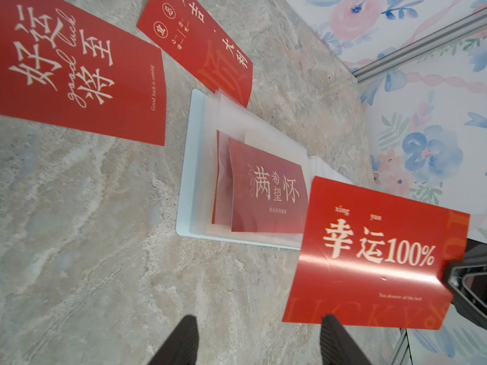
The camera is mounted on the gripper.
Find the distance between the photo album at (187,186) and the camera. Reply in plain English. It's 23.8 cm away.
how much do we shift the wrist sideways to center the fingers on the photo album at (187,186)
Reply in plain English. Roughly 6.9 cm left.
